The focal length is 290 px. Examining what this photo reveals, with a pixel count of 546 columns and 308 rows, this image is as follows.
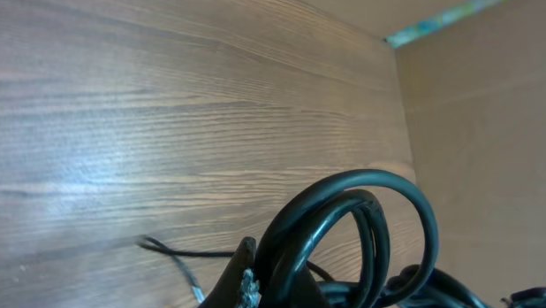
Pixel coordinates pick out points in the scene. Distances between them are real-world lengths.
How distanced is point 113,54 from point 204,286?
0.335 m

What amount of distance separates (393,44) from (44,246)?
3.206 feet

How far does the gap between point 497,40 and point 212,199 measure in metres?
0.792

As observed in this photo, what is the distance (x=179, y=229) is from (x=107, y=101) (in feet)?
0.625

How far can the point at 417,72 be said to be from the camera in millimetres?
863

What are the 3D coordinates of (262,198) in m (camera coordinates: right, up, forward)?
(-0.017, -0.076, 0.489)

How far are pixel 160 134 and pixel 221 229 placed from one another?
0.163 m

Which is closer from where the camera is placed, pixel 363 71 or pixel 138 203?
pixel 138 203

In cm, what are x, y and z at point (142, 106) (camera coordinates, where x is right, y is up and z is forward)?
(-17.6, 6.4, 38.6)

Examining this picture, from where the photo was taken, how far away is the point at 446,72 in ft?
2.627

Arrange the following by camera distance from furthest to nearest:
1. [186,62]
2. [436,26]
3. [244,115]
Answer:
[436,26] → [244,115] → [186,62]

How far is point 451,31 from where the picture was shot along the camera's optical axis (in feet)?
2.590

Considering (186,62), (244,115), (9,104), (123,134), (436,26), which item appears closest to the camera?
(9,104)

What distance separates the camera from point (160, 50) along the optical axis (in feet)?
1.358

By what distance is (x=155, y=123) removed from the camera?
0.394 meters

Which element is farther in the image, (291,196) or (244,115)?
(291,196)

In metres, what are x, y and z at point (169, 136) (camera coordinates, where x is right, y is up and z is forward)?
(-0.146, 0.024, 0.403)

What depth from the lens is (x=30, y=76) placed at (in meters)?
0.314

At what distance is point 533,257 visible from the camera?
66.3 cm

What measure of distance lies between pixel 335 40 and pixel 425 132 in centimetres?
39.3

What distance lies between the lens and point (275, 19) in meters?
0.580

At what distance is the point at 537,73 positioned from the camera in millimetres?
652

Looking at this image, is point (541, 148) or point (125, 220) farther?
point (541, 148)
